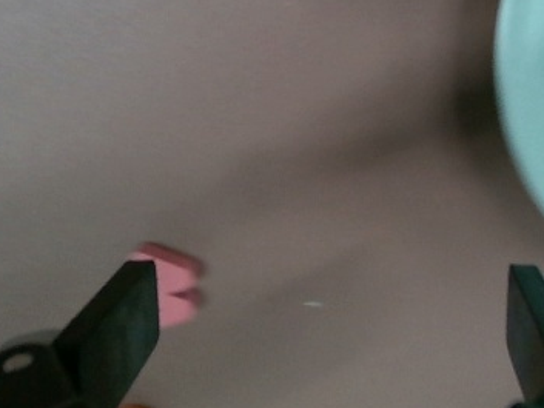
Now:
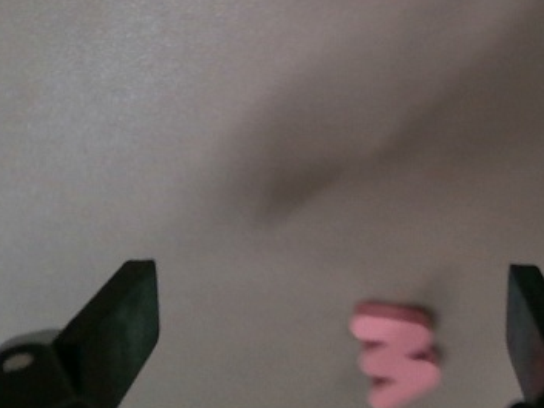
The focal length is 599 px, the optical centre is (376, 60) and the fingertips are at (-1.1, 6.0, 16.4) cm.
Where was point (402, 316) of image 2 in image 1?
[172, 259]
